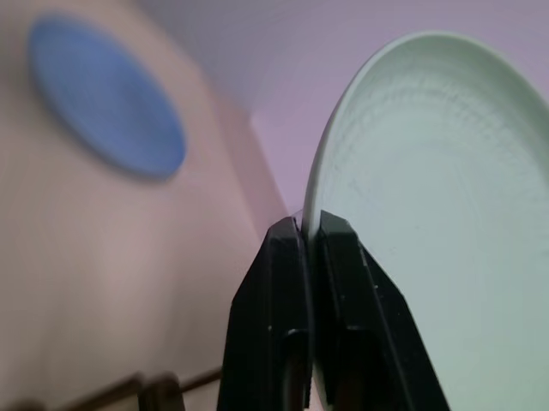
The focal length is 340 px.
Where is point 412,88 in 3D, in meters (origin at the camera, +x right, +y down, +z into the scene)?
(0.059, -0.049, 0.140)

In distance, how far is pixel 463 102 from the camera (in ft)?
0.517

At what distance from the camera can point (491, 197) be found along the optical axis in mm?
169

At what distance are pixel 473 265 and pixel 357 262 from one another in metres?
0.112

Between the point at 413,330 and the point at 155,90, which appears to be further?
the point at 155,90

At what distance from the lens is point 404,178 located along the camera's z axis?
14.1cm

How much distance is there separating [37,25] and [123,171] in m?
0.150

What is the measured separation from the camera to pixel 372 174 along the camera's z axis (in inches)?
5.19

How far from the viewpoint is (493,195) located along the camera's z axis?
6.65 inches

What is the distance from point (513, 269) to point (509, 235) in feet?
0.056

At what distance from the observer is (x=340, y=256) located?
7.1 centimetres

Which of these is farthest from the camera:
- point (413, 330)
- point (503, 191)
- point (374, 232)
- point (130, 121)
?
point (130, 121)

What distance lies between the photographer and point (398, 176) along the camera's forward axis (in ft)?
0.456

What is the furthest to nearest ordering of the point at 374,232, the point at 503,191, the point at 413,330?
the point at 503,191
the point at 374,232
the point at 413,330

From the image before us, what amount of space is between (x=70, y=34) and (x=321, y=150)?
0.382 meters

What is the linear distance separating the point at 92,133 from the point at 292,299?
1.050ft

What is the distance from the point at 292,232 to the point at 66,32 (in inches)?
15.32

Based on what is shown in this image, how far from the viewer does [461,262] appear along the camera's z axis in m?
0.149

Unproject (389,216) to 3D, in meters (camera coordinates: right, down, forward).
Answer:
(0.047, 0.004, 0.133)

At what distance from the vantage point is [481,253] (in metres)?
0.158

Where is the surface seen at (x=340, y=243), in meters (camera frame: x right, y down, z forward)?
(0.015, 0.008, 0.074)

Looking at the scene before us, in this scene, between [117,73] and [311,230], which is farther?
[117,73]

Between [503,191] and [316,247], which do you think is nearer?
[316,247]
